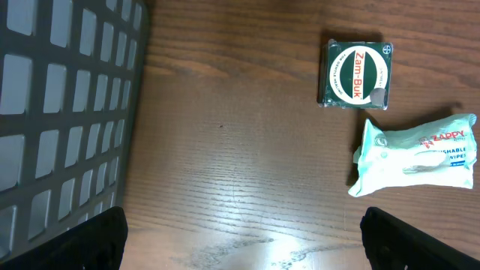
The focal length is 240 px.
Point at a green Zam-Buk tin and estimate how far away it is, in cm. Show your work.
Pixel: (355, 67)
Opposite edges: (320, 72), (390, 76)
Size in pixels = √((390 − 320)² + (76 − 72)²) = 70 px
Physical size ≈ 6.5 cm
Depth = focal length × physical size ÷ size in pixels = 240 × 6.5 ÷ 70 = 22.3 cm
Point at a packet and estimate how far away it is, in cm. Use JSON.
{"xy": [424, 154], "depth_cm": 22.5}
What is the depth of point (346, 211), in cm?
27.1
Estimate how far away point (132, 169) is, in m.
0.28
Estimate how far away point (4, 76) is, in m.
0.11
